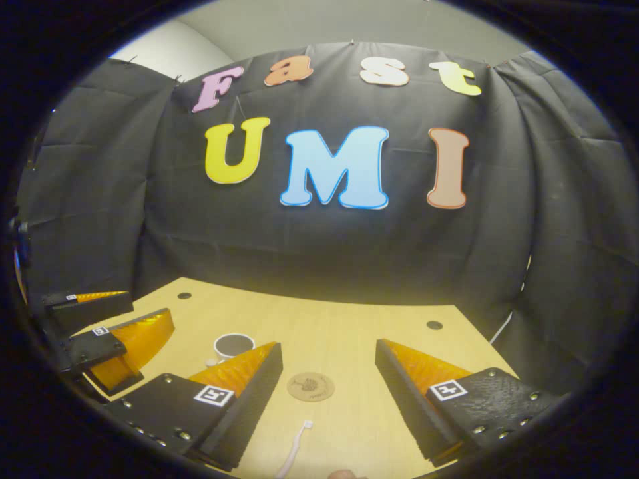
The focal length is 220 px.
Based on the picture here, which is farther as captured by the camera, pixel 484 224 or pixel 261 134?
pixel 261 134

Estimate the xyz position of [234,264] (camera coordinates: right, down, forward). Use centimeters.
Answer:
(-32.0, 10.5, 75.7)

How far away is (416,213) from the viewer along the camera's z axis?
0.60 m

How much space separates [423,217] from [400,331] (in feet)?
1.28

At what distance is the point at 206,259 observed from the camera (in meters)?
0.78

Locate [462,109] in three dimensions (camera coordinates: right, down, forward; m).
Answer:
(0.508, -0.545, 0.502)

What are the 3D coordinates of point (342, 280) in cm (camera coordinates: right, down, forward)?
(7.6, 15.4, 69.3)

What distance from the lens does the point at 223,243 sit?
0.75m

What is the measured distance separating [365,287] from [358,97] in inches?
29.65

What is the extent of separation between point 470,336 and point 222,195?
0.97m

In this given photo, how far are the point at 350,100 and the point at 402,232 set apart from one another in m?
0.55

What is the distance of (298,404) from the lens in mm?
259

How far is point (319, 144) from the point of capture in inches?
24.96

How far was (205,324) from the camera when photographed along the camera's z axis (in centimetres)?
48.1

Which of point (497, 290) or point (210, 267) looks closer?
point (497, 290)

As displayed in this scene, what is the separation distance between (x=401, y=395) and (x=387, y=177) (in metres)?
0.64

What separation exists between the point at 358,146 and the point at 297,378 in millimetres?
716

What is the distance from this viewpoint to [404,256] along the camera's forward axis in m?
0.64

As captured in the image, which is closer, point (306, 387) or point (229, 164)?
point (306, 387)

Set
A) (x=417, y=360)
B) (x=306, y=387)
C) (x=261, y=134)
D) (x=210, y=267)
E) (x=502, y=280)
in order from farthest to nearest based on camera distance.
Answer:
(x=210, y=267) > (x=261, y=134) > (x=502, y=280) > (x=306, y=387) > (x=417, y=360)

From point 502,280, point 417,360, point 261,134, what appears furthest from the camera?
point 261,134

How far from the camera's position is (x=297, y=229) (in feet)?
2.27

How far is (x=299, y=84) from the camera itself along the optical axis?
24.21 inches
